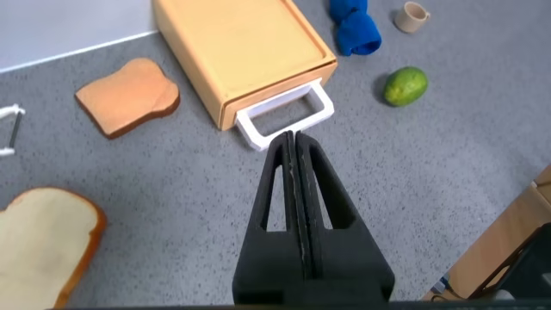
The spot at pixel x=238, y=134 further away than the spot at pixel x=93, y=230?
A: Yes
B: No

A: Yes

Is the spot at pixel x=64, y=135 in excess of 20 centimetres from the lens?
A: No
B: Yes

B: Yes

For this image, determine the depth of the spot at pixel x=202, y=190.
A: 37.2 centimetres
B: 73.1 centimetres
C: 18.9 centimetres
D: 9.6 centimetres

A: 37.2 centimetres

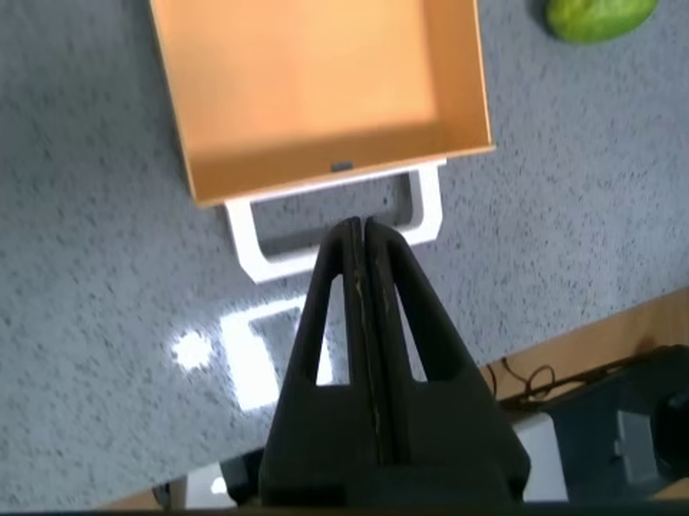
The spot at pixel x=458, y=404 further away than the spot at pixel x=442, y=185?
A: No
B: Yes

A: No

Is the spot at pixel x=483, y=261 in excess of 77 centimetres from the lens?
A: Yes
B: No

B: No

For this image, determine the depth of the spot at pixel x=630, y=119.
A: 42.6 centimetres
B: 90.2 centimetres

A: 42.6 centimetres

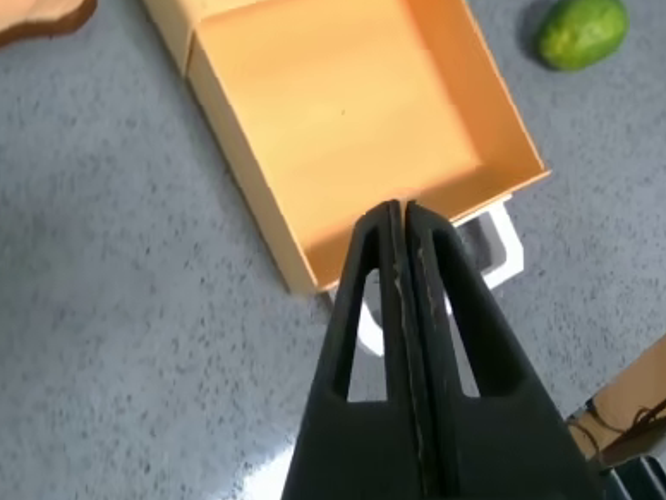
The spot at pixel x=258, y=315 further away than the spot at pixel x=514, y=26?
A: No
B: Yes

A: No

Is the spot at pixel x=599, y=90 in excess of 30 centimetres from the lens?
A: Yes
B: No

A: Yes

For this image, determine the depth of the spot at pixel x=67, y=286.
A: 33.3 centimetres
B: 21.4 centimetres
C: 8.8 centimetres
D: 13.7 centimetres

A: 33.3 centimetres

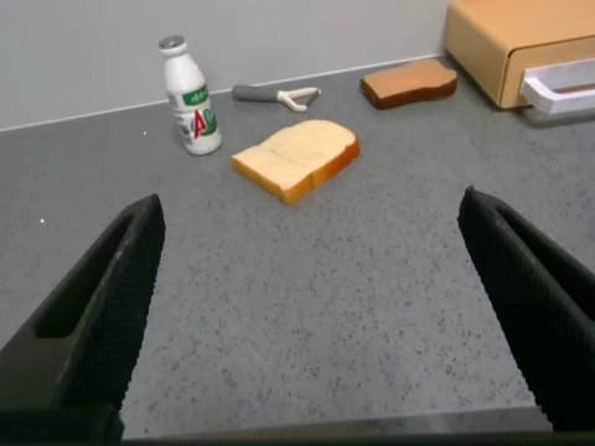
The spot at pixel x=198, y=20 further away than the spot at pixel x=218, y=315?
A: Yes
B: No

A: Yes

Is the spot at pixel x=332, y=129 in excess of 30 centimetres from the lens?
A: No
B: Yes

B: Yes

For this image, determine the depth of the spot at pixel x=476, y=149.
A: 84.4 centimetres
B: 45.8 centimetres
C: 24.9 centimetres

B: 45.8 centimetres

